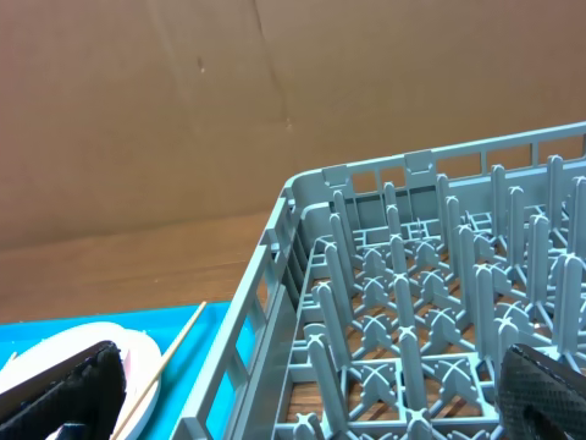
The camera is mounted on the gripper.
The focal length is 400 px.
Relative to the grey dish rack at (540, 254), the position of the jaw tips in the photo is lower.
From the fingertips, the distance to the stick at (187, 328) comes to 31.0 cm.
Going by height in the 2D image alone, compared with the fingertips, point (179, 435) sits lower.
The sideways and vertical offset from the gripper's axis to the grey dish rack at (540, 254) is 17.5 cm to the right and 8.0 cm down.
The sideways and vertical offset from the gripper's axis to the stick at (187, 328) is 11.8 cm to the left and 17.8 cm down.
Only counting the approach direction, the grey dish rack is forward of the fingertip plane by 19.3 cm.
